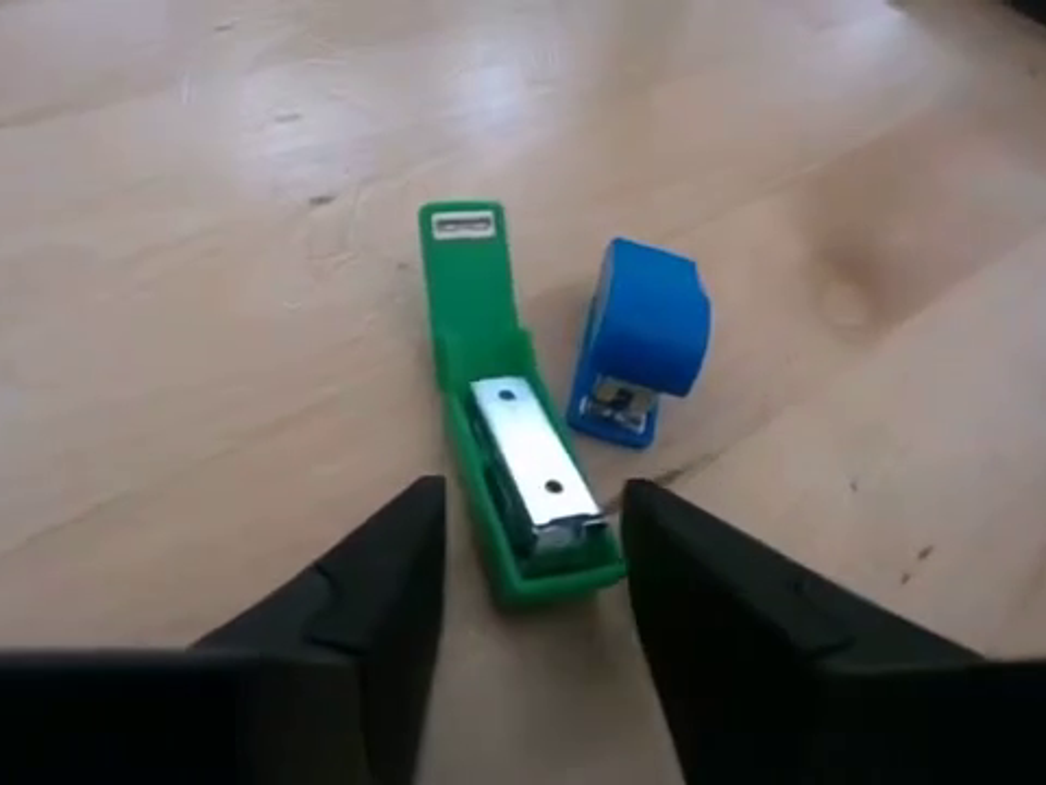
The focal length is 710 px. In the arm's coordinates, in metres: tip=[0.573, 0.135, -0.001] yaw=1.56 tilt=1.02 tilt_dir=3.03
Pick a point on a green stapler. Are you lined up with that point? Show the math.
Green stapler: pixel (513, 445)
Spot straight below the gripper: (543, 513)
Error right in the picture ≈ -0.006 m
Error up in the picture ≈ 0.008 m
Picture right, in the arm's axes = (cos(yaw), sin(yaw)) = (cos(1.56), sin(1.56)) = (0.011, 1.000)
Picture up, in the arm's axes = (-sin(yaw), cos(yaw)) = (-1.000, 0.011)
Move = error right × picture right + error up × picture up = -0.006 × (0.011, 1.000) + 0.008 × (-1.000, 0.011) = (-0.008, -0.006) m
New position = tip + move = (0.573, 0.135) + (-0.008, -0.006) = (0.565, 0.129) m
Length of the move = √((-0.008)² + (-0.006)²) = 0.010 m
Lined up (within 0.02 m)? 0.010 < 0.02, so yes
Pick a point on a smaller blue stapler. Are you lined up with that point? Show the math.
Smaller blue stapler: pixel (639, 347)
Spot straight below the gripper: (543, 513)
Error right in the picture ≈ 0.013 m
Error up in the picture ≈ 0.023 m
Picture right, in the arm's axes = (cos(yaw), sin(yaw)) = (cos(1.56), sin(1.56)) = (0.011, 1.000)
Picture up, in the arm's axes = (-sin(yaw), cos(yaw)) = (-1.000, 0.011)
Move = error right × picture right + error up × picture up = 0.013 × (0.011, 1.000) + 0.023 × (-1.000, 0.011) = (-0.023, 0.013) m
New position = tip + move = (0.573, 0.135) + (-0.023, 0.013) = (0.550, 0.148) m
Length of the move = √((-0.023)² + 0.013²) = 0.026 m
Lined up (within 0.02 m)? 0.026 ≥ 0.02, so no
